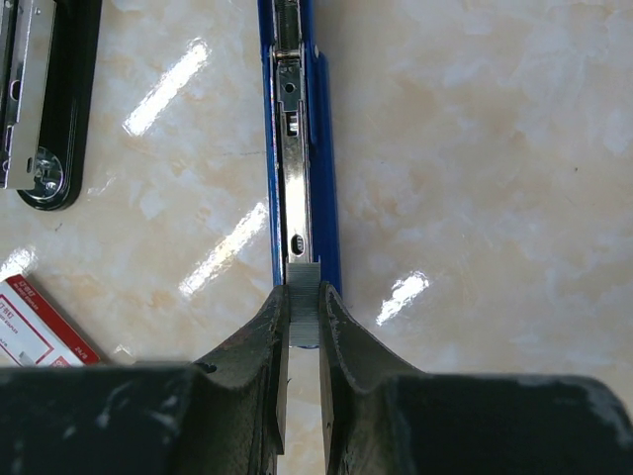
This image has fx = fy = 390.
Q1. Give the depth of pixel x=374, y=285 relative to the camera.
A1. 20.9 centimetres

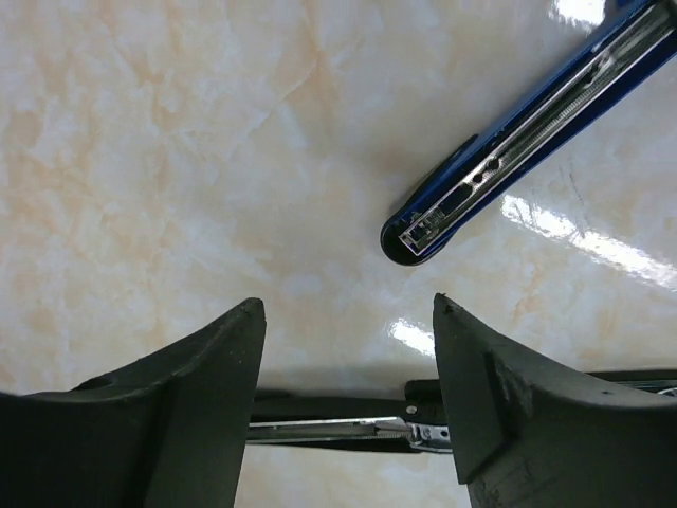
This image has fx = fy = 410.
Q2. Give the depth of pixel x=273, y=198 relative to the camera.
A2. 23.2 centimetres

